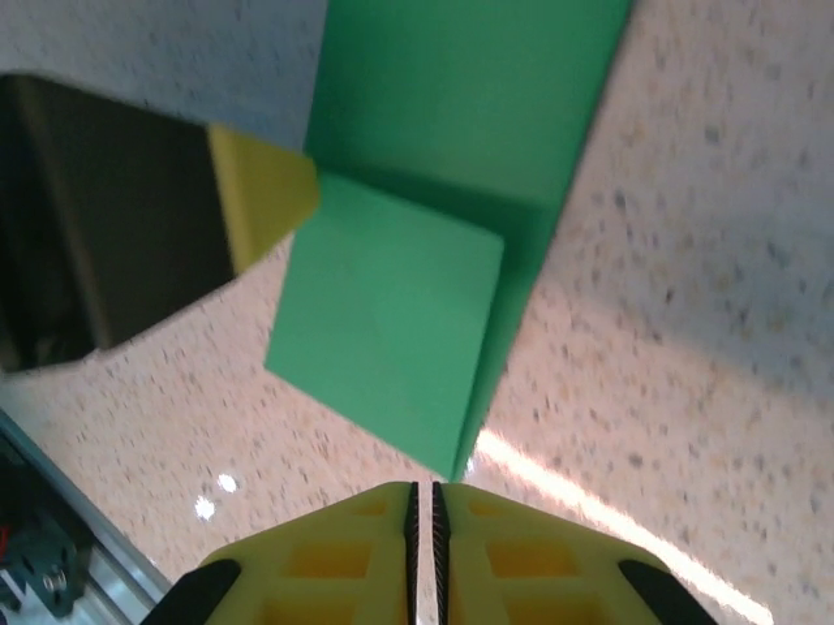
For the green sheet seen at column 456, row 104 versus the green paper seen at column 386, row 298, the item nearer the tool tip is the green paper.
